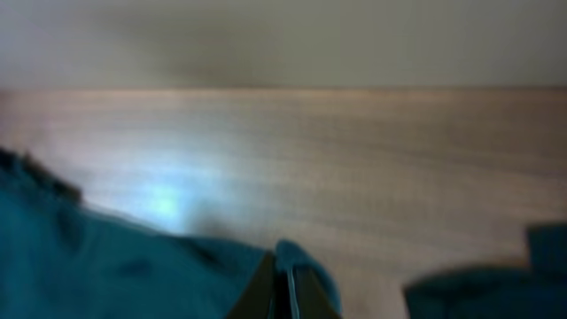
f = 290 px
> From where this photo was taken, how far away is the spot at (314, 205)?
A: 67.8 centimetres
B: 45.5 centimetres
B
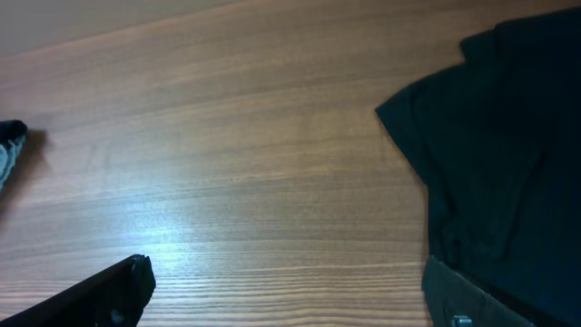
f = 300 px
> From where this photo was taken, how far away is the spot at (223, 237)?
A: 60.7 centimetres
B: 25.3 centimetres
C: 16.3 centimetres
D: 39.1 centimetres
D
